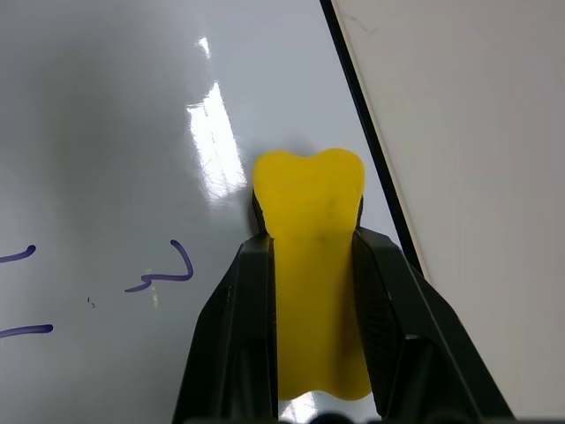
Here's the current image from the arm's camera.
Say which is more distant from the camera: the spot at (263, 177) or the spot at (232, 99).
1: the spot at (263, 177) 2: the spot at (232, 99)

2

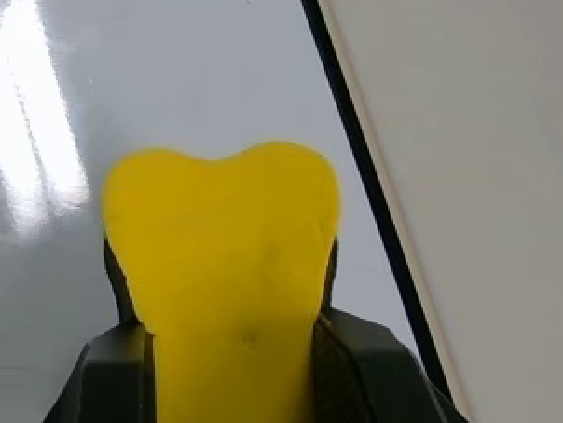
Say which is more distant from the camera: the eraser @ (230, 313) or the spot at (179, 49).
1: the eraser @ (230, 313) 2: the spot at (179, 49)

2

